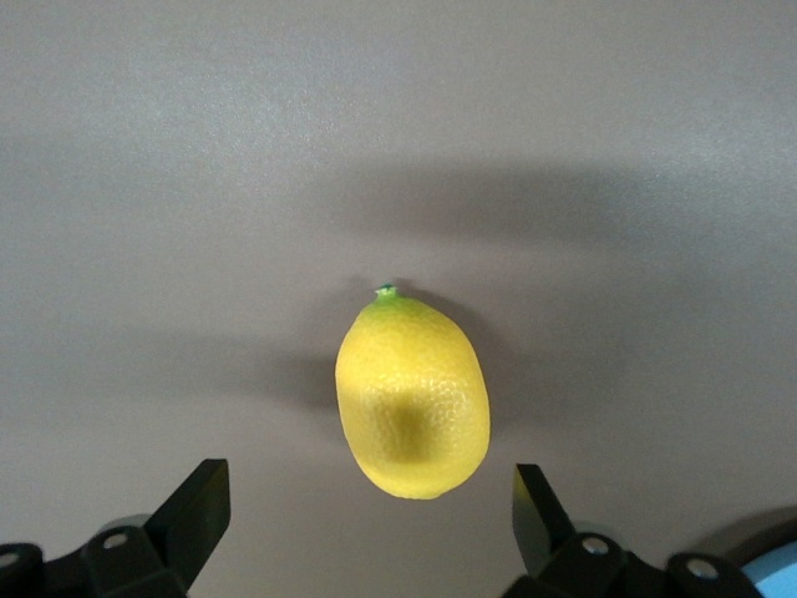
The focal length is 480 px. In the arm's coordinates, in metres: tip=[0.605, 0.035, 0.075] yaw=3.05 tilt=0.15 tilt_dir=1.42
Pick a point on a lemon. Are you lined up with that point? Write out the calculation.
Lemon: at (412, 393)
Spot straight below the gripper: (376, 450)
Error right in the image ~ 0.014 m
Error up in the image ~ 0.022 m
Image right, in the arm's axes = (cos(yaw), sin(yaw)) = (cos(3.05), sin(3.05)) = (-0.996, 0.091)
Image up, in the arm's axes = (-sin(yaw), cos(yaw)) = (-0.091, -0.996)
Move = error right * image right + error up * image up = 0.014 * (-0.996, 0.091) + 0.022 * (-0.091, -0.996) = (-0.016, -0.021) m
Goal = tip + move = (0.605, 0.035) + (-0.016, -0.021) = (0.589, 0.014) m
Distance to move = sqrt((-0.016)**2 + (-0.021)**2) = 0.026 m
Lined up (within 0.02 m)? 0.026 >= 0.02, so no
